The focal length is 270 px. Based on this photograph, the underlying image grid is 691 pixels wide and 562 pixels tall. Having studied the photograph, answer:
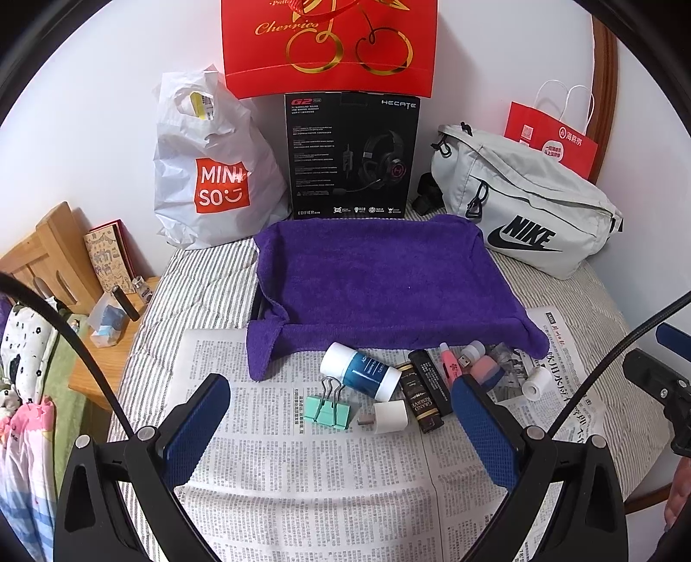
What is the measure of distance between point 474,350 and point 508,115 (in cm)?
52.3

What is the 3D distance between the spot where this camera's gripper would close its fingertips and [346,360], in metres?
0.117

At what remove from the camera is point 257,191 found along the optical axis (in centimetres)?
36.3

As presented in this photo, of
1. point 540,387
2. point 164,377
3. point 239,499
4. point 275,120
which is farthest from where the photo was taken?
point 275,120

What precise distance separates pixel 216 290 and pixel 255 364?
0.155 metres

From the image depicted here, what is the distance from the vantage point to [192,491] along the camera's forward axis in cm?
17.4

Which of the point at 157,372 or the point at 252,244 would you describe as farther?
the point at 252,244

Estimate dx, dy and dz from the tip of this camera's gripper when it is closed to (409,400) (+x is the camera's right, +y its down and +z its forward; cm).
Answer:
(6.8, 6.4, 11.3)

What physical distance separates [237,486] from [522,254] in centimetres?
52.4

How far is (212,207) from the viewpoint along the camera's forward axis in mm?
346

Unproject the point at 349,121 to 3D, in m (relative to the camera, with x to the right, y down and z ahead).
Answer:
(0.013, -0.273, 0.340)

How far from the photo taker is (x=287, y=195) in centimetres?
45.2

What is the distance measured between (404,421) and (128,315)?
66.0 centimetres

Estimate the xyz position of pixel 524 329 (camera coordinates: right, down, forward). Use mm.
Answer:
(227, 36, 270)

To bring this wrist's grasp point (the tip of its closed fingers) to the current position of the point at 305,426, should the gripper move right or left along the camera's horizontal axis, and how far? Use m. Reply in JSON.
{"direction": "left", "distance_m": 0.034}

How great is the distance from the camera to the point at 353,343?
28.1 cm

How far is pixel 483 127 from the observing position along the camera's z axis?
0.418 meters

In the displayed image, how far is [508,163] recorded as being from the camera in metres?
0.329

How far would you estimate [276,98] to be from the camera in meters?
0.352

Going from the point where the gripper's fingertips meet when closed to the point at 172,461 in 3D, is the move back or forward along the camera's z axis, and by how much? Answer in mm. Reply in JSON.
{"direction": "back", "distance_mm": 74}

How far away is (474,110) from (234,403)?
647 millimetres

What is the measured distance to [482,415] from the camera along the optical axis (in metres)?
0.079

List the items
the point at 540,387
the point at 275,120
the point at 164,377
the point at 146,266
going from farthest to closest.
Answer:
the point at 146,266 > the point at 275,120 > the point at 164,377 > the point at 540,387

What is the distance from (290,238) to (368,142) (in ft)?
0.654

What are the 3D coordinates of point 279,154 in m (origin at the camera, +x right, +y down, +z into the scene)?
(-0.108, -0.256, 0.406)

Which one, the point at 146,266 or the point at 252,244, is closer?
the point at 252,244
